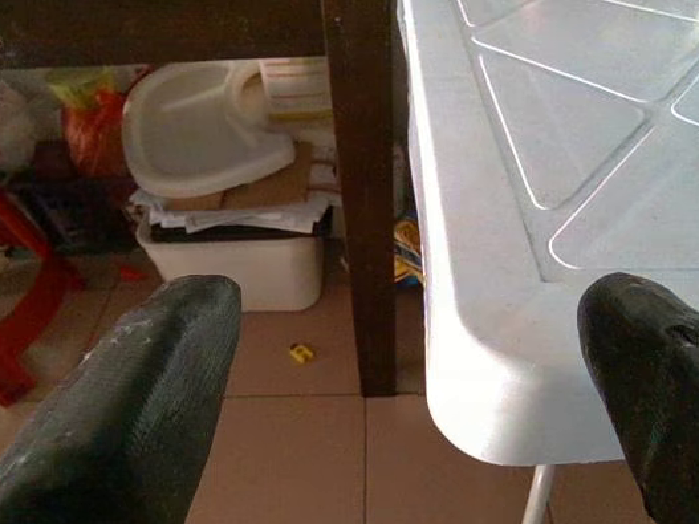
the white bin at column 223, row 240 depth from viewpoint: 0.940 m.
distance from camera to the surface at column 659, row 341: 0.074 m.
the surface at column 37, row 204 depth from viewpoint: 1.136 m.
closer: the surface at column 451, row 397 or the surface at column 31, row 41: The surface at column 451, row 397.
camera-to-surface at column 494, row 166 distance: 0.187 m.
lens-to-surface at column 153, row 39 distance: 0.511 m.
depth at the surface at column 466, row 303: 0.138 m.
